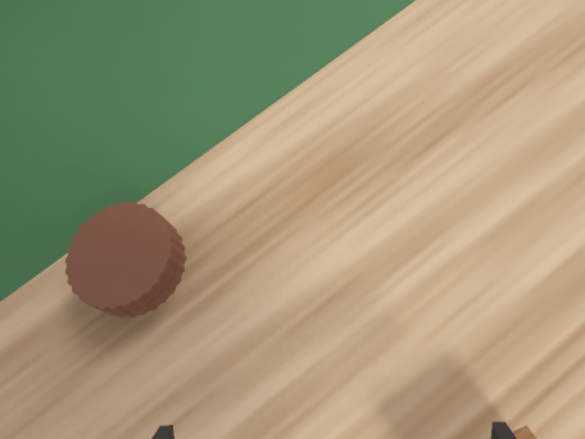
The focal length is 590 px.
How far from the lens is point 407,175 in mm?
201

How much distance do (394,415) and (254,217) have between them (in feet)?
0.262

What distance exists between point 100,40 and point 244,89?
7.4cm

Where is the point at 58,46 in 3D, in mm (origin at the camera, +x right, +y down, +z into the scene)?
(-102, -76, 260)

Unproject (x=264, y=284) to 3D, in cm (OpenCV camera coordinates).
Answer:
(-0.9, 2.1, 19.7)

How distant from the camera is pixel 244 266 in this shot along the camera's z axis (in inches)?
7.90

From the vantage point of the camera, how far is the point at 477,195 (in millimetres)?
192

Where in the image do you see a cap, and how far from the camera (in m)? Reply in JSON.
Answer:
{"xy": [126, 261], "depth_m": 0.196}

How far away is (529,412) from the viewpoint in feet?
0.541

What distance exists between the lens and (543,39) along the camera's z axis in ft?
0.687

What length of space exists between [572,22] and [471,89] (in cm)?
4.7

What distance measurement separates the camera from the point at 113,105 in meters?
0.241

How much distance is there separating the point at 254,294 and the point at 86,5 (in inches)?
6.38

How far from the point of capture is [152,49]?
0.249m

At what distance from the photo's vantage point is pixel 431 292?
0.602 ft
